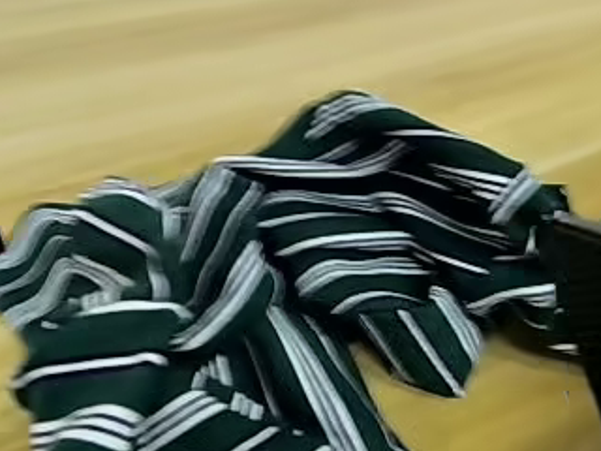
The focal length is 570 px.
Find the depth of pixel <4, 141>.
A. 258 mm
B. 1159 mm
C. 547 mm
A.
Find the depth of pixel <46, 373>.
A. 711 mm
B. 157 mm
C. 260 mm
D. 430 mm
B.
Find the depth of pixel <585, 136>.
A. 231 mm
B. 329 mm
B.
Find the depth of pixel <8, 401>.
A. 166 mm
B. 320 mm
A.
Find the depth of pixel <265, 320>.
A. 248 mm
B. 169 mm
B.
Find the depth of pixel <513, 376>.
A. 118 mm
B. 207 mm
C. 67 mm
B.
